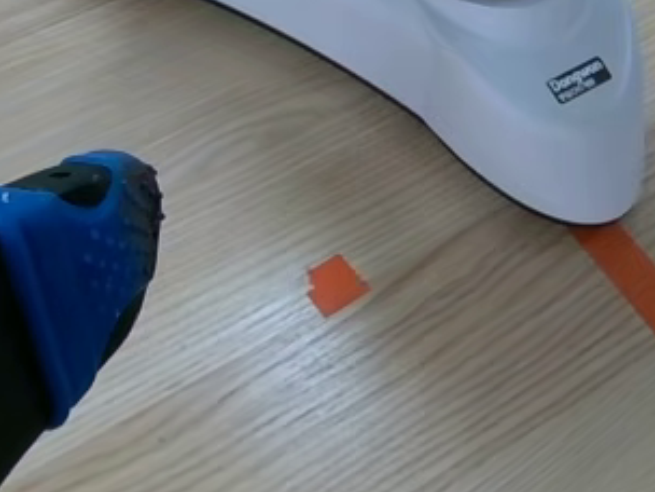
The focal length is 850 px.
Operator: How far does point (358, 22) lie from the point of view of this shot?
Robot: About 316 mm.
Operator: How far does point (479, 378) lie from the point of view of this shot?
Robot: About 299 mm.
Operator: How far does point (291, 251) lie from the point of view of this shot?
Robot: About 324 mm.
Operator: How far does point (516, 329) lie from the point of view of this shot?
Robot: About 307 mm.
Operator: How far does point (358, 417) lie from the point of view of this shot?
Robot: About 294 mm.
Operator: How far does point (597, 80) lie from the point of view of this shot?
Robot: About 292 mm.
